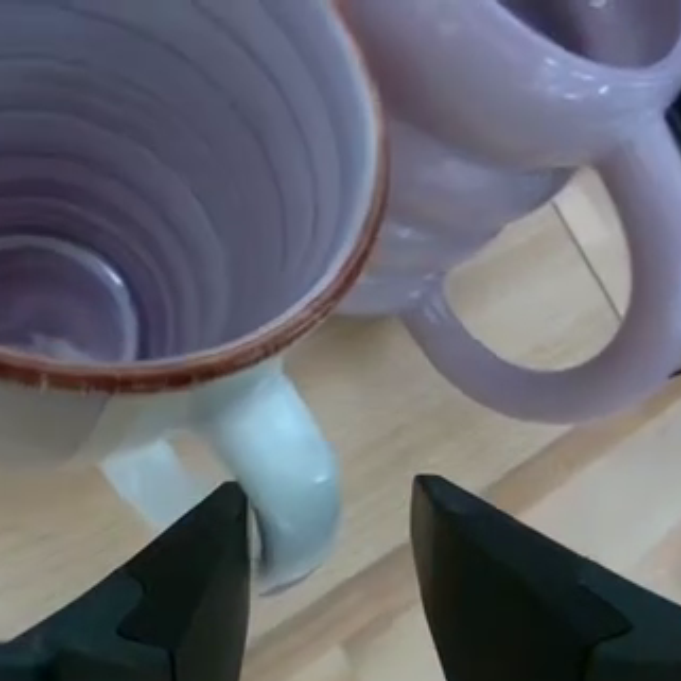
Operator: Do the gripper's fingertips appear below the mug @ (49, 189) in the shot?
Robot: Yes.
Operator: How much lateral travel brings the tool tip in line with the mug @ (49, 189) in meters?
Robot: Maybe 0.057 m to the left.
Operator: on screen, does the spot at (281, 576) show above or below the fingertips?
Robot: The spot at (281, 576) appears below the fingertips in the image.
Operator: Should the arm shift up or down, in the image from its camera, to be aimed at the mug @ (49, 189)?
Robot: Go up to aim at the mug @ (49, 189).
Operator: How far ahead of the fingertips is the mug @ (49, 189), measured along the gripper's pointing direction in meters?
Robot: Roughly 0.056 m ahead of the tips.
